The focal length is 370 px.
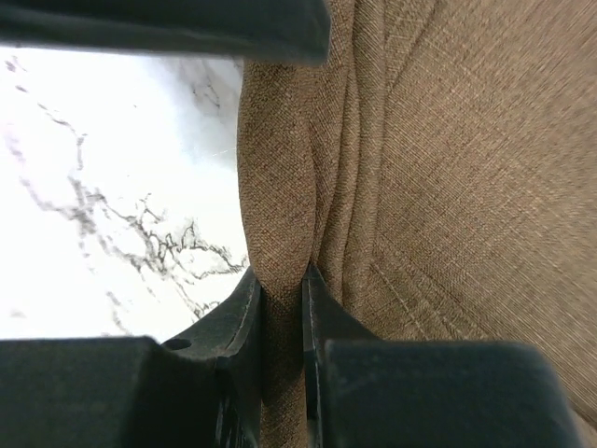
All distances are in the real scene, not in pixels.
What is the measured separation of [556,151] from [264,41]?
0.117 metres

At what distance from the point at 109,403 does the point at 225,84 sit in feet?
0.470

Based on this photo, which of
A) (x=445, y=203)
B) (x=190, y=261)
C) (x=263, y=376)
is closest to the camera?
(x=263, y=376)

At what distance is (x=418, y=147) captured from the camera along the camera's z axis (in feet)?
0.462

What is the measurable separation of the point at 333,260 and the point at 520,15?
11.1cm

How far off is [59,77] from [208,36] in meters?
0.144

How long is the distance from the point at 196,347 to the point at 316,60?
0.071 meters

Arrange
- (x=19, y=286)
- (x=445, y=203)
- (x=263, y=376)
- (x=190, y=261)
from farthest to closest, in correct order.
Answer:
(x=19, y=286) > (x=190, y=261) > (x=445, y=203) > (x=263, y=376)

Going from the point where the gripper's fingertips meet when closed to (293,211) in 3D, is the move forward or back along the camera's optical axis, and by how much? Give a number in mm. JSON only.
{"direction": "back", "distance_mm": 33}

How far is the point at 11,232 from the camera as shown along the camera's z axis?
0.184 m

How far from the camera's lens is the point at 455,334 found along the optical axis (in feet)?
0.488

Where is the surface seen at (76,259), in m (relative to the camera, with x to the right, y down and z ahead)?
(-0.111, 0.016, 0.180)

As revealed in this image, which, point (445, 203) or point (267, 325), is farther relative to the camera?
point (445, 203)

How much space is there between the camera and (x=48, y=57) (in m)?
0.165

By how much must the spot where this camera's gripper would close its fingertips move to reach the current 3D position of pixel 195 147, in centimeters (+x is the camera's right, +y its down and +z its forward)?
(-4.0, -5.4, 1.0)

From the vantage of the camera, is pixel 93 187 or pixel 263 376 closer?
pixel 263 376

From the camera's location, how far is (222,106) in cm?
15.4

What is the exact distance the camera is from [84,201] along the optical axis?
0.569ft

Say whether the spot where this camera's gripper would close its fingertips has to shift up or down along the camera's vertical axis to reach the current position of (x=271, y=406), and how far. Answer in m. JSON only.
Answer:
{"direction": "down", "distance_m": 0.039}

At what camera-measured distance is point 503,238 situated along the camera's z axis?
0.462 feet

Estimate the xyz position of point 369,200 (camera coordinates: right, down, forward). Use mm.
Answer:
(27, -10, 143)

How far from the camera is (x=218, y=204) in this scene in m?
0.161

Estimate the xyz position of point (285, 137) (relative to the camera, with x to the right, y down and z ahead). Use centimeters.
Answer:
(-0.5, -2.8, 11.5)

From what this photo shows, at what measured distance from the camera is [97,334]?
0.605ft

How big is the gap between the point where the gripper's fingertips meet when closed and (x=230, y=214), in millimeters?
37

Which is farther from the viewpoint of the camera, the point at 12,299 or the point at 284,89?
the point at 12,299

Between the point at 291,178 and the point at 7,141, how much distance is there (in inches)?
6.08
